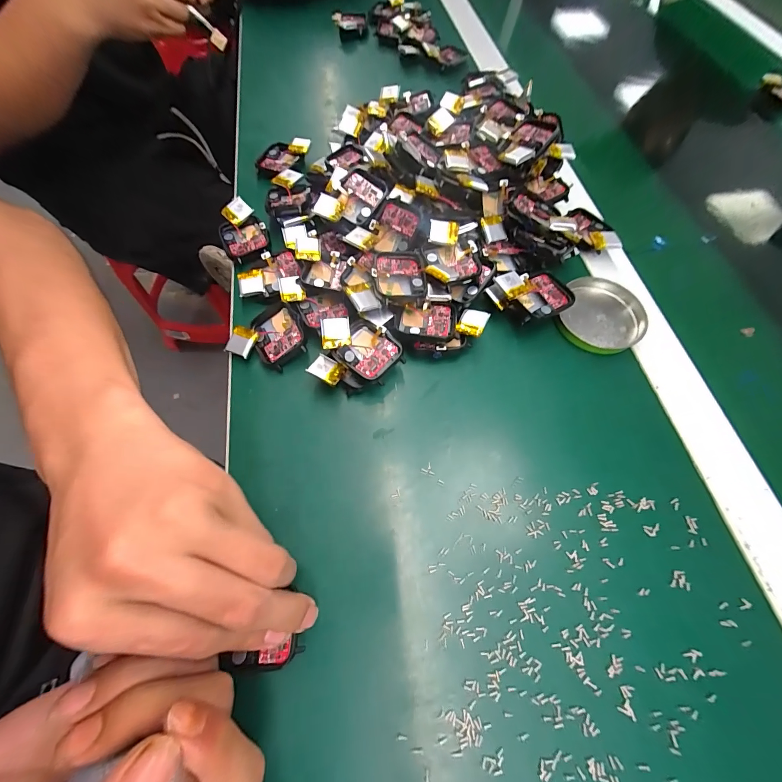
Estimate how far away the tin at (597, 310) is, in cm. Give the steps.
Edge pixels: (557, 320), (648, 320)
Real span ≈ 7.0 cm
Span in pixels = 648 - 557 = 91 px
Focal length ≈ 340 px
Distance = focal length × real span / span in pixels = 340 × 7.0 / 91 = 26.2 cm
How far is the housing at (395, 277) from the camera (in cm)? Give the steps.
Edge pixels: (372, 276), (425, 276)
Real span ≈ 3.8 cm
Span in pixels = 425 - 372 = 53 px
Distance = focal length × real span / span in pixels = 340 × 3.8 / 53 = 24.4 cm
